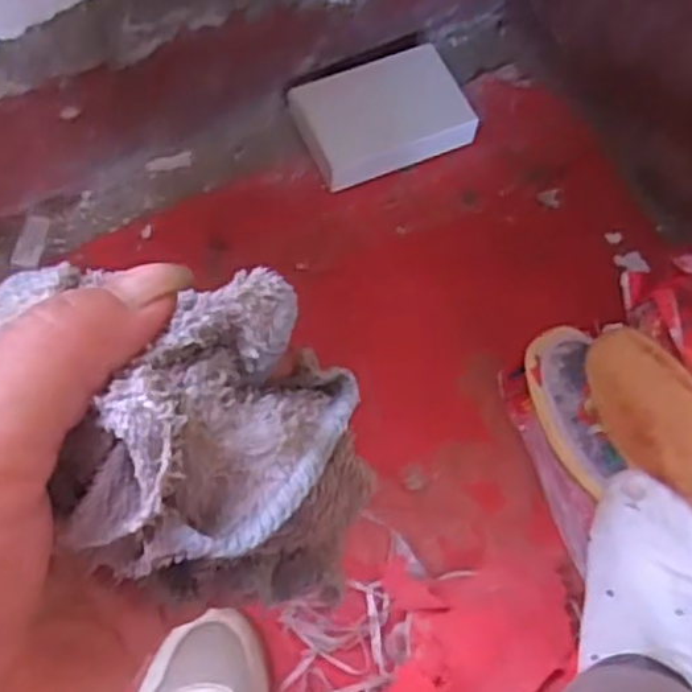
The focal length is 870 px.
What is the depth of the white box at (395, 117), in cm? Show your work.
Endpoints: (304, 143), (460, 88)
Actual size ≈ 15.9 cm
Size in the image = √((460 - 304)² + (143 - 88)²) = 165 px
Depth = focal length · actual size / size in the image = 870 · 15.9 / 165 = 83.8 cm
